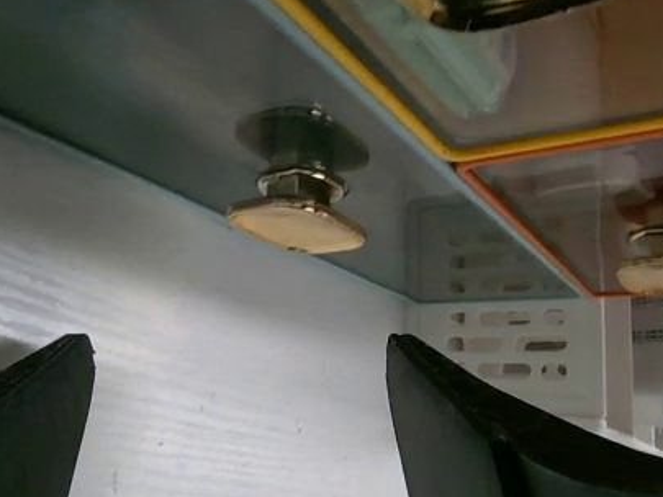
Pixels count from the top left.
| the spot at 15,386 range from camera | 4 inches |
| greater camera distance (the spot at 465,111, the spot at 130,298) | The spot at 130,298 |
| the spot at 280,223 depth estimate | 6 inches |
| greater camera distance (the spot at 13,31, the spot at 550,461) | The spot at 13,31 |
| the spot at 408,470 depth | 5 inches |
